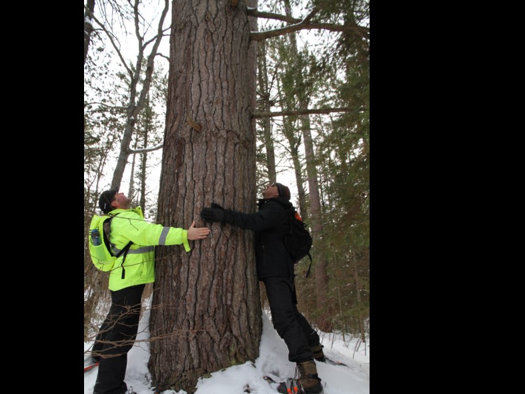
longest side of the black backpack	0.58 m
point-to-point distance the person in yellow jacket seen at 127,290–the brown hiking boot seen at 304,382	1.50 m
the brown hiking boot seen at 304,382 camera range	2.77 m
